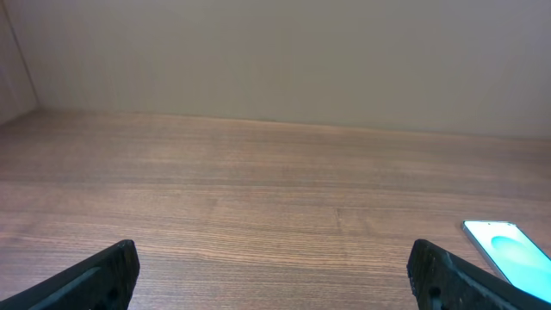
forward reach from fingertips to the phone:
6 inches
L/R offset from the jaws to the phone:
right: 11 inches
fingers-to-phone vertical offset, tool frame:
down: 7 inches
